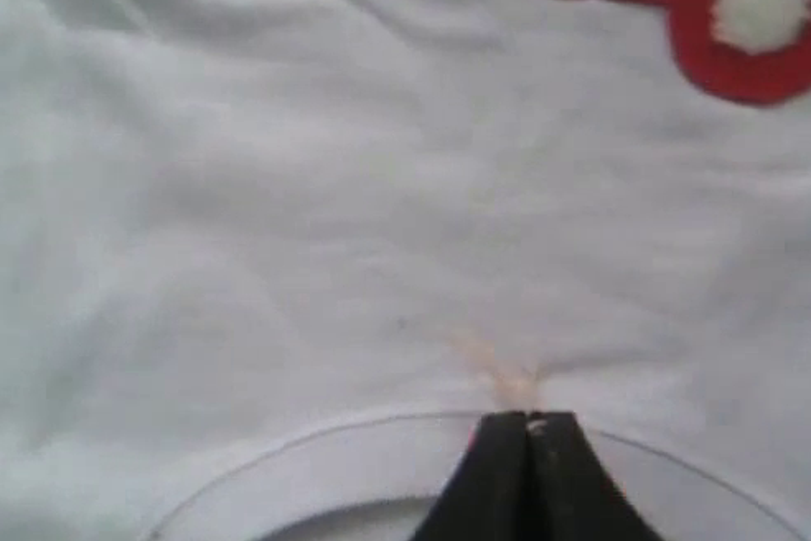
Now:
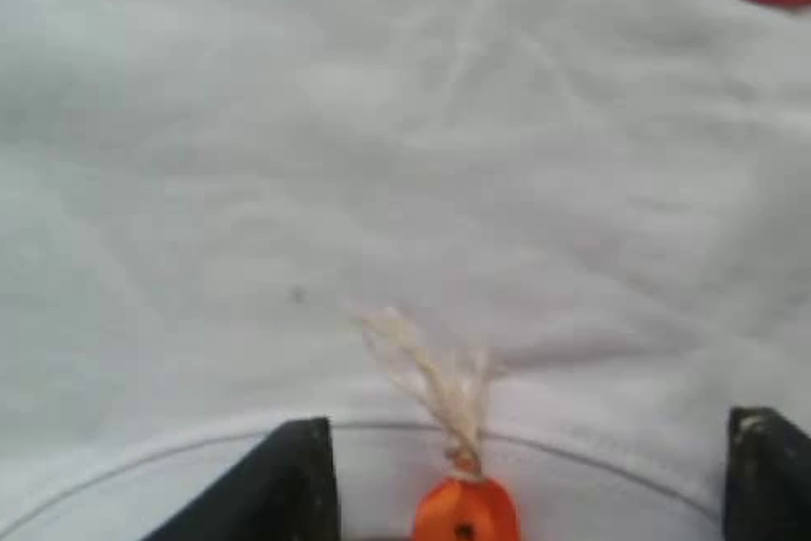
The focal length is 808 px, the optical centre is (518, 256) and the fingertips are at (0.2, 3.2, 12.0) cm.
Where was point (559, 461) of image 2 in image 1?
[593, 437]
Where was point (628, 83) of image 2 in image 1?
[644, 162]
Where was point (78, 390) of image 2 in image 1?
[241, 395]
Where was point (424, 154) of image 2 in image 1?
[494, 217]
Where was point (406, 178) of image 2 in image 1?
[480, 235]
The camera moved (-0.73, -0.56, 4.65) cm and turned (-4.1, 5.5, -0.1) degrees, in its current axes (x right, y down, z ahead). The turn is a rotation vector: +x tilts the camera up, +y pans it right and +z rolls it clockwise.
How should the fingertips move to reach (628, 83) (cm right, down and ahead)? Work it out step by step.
Same point in image 1: (644, 162)
Lens distortion: small
With the camera's turn undone = (644, 162) rotated by (4.1, -5.5, 0.1) degrees = (567, 104)
Disparity in x = 567 − 628 = -61 px
Pixels from centre = 567 − 518 = 49 px
Depth = (focal length × move right − pixels from centre × move ahead) / disparity = (808 × (-0.73) − 49 × 4.65) / (-61) = (-589.84 − 227.85) / (-61) = -817.69 / (-61) = 13.4 cm
Right of the camera = (x − centre x) × depth / focal length = (628 − 518) × 13.4 / 808 = 1.8 cm
Down from the camera = (y − centre y) × depth / focal length = (83 − 256) × 13.4 / 808 = -2.9 cm
Offset = (right, down, depth) − fingertips = (1.8, -2.9, 13.4) − (0.2, 3.2, 12.0) = (1.6, -6.1, 1.4) cm
Would closing now pinch that exact spot? no
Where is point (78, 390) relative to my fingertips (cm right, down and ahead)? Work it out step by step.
Same point in image 1: (241, 395)
Lens distortion: small
With the camera's turn undone = (241, 395) rotated by (4.1, -5.5, 0.1) degrees = (154, 340)
Disparity in x = 154 − 78 = 76 px
Pixels from centre = 154 − 518 = -364 px
Depth = (focal length × move right − pixels from centre × move ahead) / disparity = (808 × (-0.73) − (-364) × 4.65) / 76 = (-589.84 − (-1692.6)) / 76 = 1102.76 / 76 = 14.5 cm
Right of the camera = (x − centre x) × depth / focal length = (78 − 518) × 14.5 / 808 = -7.9 cm
Down from the camera = (y − centre y) × depth / focal length = (390 − 256) × 14.5 / 808 = 2.4 cm
Offset = (right, down, depth) − fingertips = (-7.9, 2.4, 14.5) − (0.2, 3.2, 12.0) = (-8.1, -0.8, 2.5) cm
Would closing now pinch that exact spot? no
